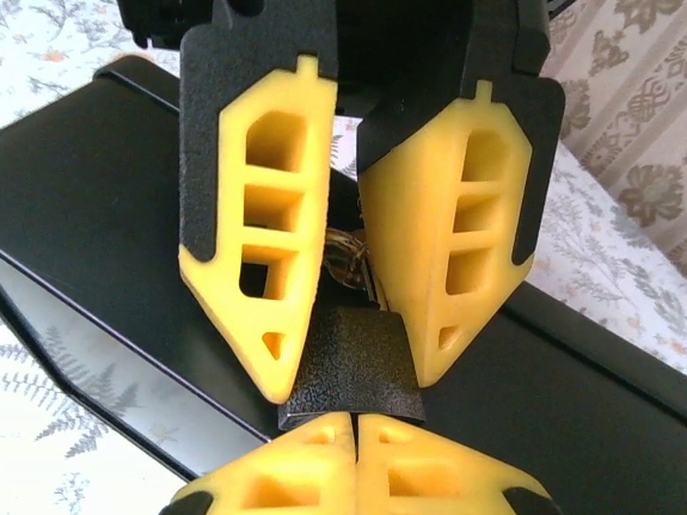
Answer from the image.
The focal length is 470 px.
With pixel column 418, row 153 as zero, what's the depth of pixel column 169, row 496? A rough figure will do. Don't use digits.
one hundred forty-one millimetres
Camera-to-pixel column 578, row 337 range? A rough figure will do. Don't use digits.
one hundred thirty-nine millimetres
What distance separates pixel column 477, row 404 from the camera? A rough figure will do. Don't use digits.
one hundred twenty-three millimetres
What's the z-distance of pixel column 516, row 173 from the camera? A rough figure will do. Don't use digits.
ninety-six millimetres
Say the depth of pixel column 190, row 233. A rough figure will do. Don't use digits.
eighty-one millimetres
